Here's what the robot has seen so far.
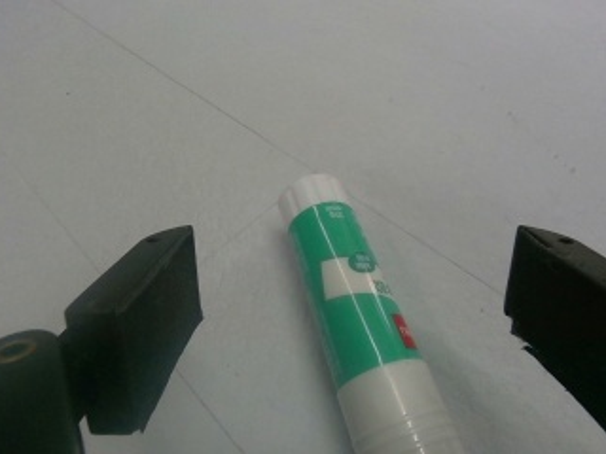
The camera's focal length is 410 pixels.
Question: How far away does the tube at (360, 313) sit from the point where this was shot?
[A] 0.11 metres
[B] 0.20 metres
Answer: A

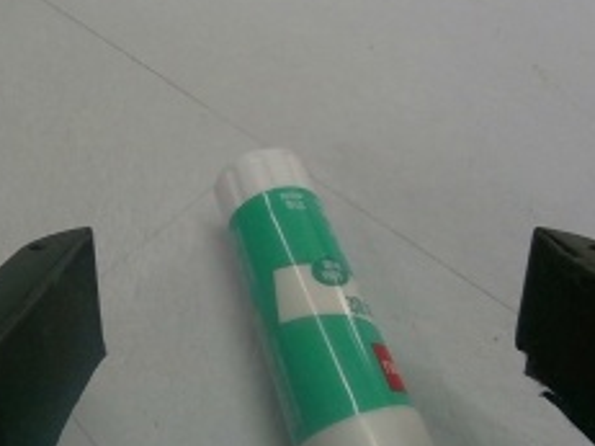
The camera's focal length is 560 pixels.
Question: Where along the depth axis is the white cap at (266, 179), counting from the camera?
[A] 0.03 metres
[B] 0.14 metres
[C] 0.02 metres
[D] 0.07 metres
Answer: B

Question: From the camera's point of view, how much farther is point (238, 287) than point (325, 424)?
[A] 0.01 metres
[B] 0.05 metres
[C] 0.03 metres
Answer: B

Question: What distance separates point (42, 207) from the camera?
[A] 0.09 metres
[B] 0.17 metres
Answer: B

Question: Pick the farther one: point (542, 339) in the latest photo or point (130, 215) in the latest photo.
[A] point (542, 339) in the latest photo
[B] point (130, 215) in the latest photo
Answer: B

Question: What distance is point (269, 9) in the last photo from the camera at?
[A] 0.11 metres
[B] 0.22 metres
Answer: B

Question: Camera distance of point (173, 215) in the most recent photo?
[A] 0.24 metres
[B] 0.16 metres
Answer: B

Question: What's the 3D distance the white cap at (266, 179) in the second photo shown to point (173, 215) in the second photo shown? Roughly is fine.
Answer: 0.04 metres

